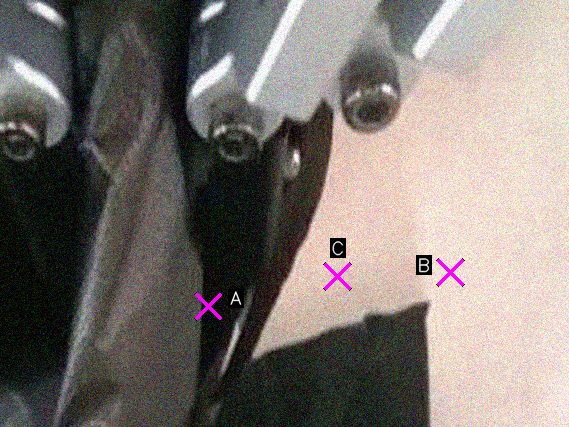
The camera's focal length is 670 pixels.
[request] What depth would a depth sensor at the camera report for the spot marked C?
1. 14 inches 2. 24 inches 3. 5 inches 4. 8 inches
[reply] 1. 14 inches
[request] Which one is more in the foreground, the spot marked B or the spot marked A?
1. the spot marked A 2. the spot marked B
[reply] 1. the spot marked A
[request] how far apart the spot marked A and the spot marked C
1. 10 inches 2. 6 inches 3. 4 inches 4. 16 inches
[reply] 1. 10 inches
